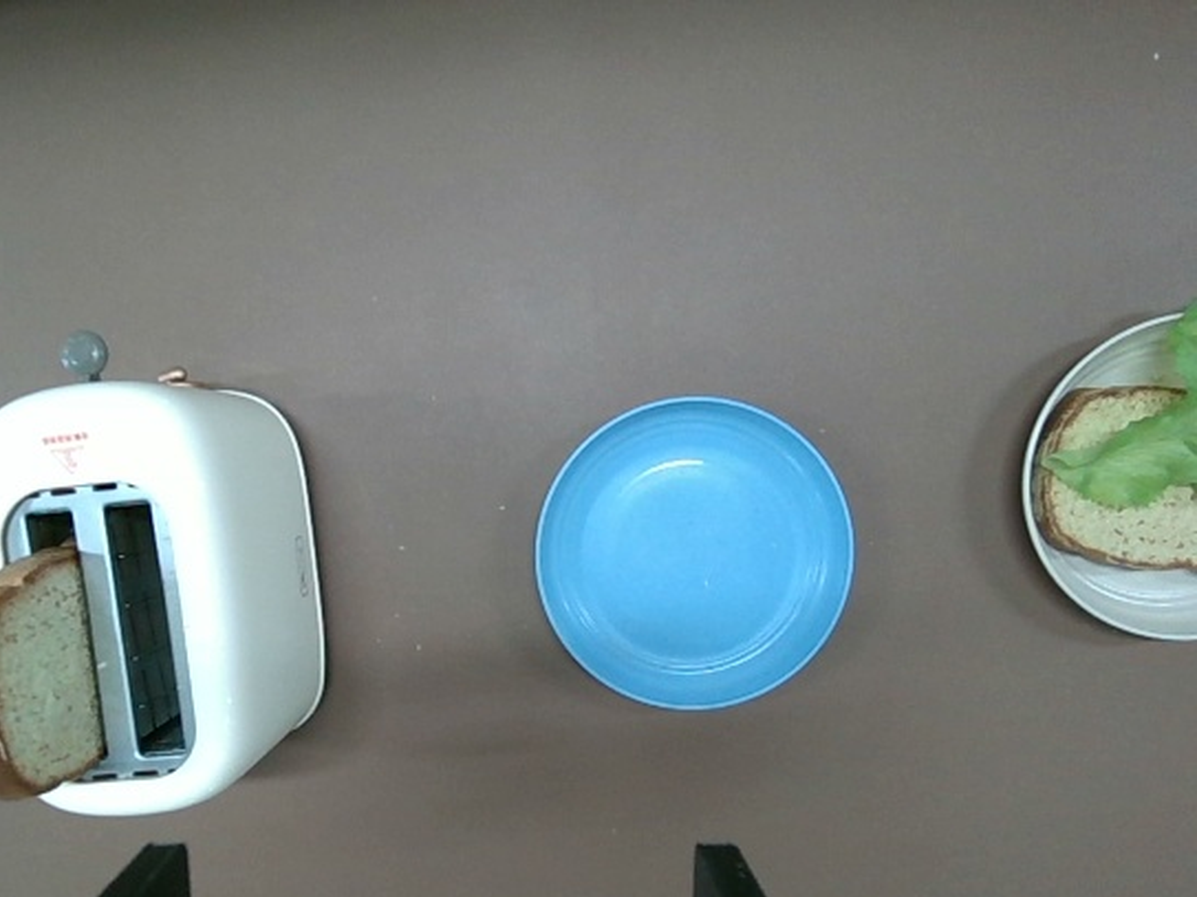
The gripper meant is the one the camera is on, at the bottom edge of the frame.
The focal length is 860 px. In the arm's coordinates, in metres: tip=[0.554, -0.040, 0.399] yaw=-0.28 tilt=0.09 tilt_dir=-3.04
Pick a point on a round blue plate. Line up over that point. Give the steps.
Round blue plate: pixel (695, 538)
Spot straight below the gripper: (535, 561)
Error right in the image ≈ 0.103 m
Error up in the image ≈ 0.012 m
Image right, in the arm's axes = (cos(yaw), sin(yaw)) = (cos(-0.28), sin(-0.28)) = (0.961, -0.276)
Image up, in the arm's axes = (-sin(yaw), cos(yaw)) = (0.276, 0.961)
Move = error right × image right + error up × image up = 0.103 × (0.961, -0.276) + 0.012 × (0.276, 0.961) = (0.102, -0.017) m
New position = tip + move = (0.554, -0.040) + (0.102, -0.017) = (0.656, -0.057) m
Distance to move = √(0.102² + (-0.017)²) = 0.103 m
Already lined up (within 0.02 m)? 0.103 ≥ 0.02, so no
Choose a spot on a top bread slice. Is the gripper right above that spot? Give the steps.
Top bread slice: pixel (18, 660)
Spot straight below the gripper: (535, 561)
Error right in the image ≈ -0.218 m
Error up in the image ≈ -0.013 m
Image right, in the arm's axes = (cos(yaw), sin(yaw)) = (cos(-0.28), sin(-0.28)) = (0.961, -0.276)
Image up, in the arm's axes = (-sin(yaw), cos(yaw)) = (0.276, 0.961)
Move = error right × image right + error up × image up = -0.218 × (0.961, -0.276) + (-0.013) × (0.276, 0.961) = (-0.213, 0.048) m
New position = tip + move = (0.554, -0.040) + (-0.213, 0.048) = (0.341, 0.008) m
Distance to move = √((-0.213)² + 0.048²) = 0.218 m
Lined up (within 0.02 m)? 0.218 ≥ 0.02, so no
